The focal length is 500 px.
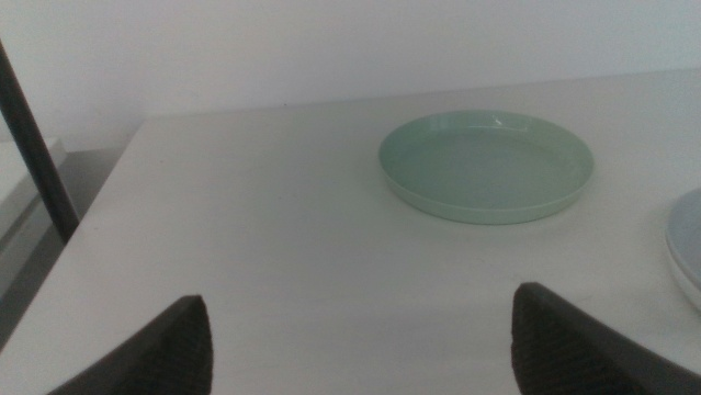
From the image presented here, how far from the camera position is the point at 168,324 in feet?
0.32

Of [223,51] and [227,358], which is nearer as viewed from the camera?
[227,358]

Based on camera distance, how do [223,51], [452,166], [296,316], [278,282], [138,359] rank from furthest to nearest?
[223,51], [452,166], [278,282], [296,316], [138,359]

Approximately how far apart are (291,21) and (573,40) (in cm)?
33.9

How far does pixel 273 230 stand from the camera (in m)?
0.41

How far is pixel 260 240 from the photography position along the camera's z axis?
0.40 m

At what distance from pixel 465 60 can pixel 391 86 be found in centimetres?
9.6

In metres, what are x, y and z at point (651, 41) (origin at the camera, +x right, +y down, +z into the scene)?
(0.367, -0.191, 0.606)

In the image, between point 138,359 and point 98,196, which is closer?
point 138,359

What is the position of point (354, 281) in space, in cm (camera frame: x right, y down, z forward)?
(0.3, 5.9, 34.8)

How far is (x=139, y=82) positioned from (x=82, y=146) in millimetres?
125

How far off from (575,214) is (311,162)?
0.819 feet

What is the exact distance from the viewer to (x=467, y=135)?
20.55 inches

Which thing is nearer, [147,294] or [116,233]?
[147,294]

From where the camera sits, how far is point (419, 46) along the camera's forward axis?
0.60 m

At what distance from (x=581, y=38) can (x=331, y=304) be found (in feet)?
1.57

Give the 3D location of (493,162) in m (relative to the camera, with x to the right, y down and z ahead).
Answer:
(0.136, -0.033, 0.472)

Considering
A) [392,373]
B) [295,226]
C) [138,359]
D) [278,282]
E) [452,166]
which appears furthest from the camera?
[452,166]

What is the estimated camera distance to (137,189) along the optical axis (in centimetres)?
48.5

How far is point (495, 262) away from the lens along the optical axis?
13.91 inches

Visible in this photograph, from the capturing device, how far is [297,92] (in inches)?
24.58

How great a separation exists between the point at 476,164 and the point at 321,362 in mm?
261

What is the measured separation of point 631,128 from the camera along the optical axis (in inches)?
20.17
